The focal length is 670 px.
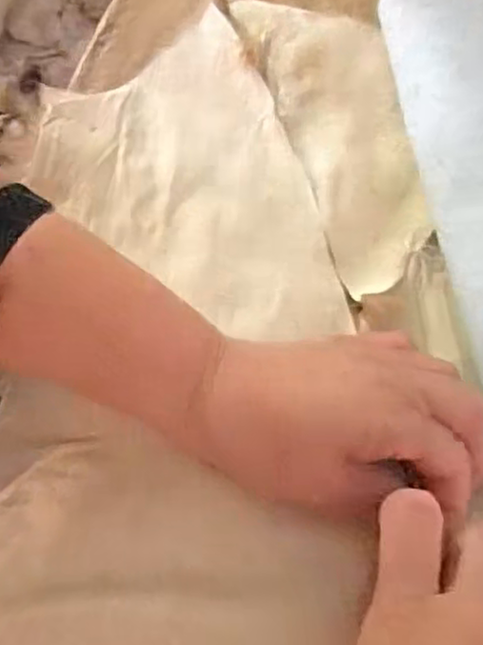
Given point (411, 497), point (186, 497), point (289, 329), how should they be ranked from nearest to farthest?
point (411, 497)
point (186, 497)
point (289, 329)

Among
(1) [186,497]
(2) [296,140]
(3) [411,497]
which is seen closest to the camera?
(3) [411,497]

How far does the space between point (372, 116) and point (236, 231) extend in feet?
0.378

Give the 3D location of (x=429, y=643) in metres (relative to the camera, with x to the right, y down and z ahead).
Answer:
(0.065, 0.111, 0.249)

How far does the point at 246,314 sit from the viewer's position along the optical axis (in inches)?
14.01

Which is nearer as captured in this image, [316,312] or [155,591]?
[155,591]

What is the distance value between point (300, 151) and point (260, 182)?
32 mm

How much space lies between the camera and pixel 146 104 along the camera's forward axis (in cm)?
39.5

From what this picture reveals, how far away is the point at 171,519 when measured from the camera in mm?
314

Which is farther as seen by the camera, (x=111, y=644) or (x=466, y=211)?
(x=466, y=211)

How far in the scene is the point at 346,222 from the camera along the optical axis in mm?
375

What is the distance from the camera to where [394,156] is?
39.2 cm

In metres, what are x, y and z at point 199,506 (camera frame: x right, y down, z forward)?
(-0.020, 0.083, 0.317)

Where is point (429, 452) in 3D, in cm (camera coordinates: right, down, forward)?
(8.1, 5.5, 29.9)

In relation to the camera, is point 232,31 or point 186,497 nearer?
point 186,497

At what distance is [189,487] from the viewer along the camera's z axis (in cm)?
32.1

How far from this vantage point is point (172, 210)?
374mm

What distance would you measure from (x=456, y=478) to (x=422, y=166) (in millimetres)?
167

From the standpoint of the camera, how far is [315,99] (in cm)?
40.4

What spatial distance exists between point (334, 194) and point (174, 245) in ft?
0.321

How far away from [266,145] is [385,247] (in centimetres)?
9.5

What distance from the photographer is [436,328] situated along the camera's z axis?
0.369 metres

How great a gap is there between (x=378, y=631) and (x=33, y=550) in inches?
5.80
